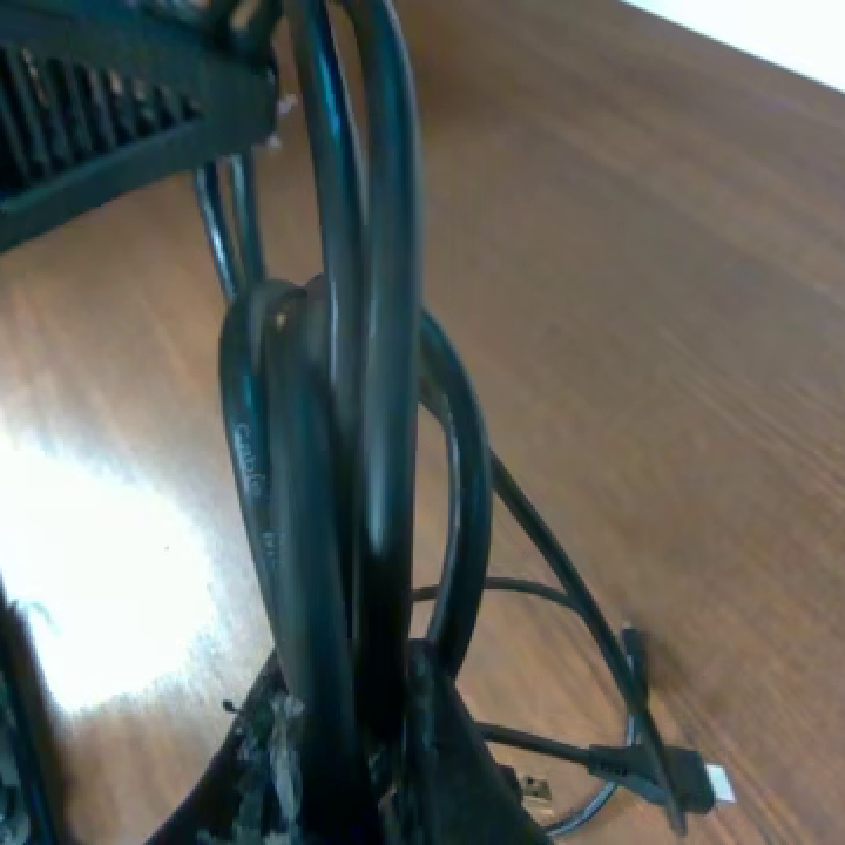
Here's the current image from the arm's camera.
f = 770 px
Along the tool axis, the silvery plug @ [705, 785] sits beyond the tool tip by 7.6 inches.
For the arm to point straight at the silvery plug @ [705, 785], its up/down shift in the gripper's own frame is 9.7 inches down.
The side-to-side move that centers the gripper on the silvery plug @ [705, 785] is 6.7 inches right.
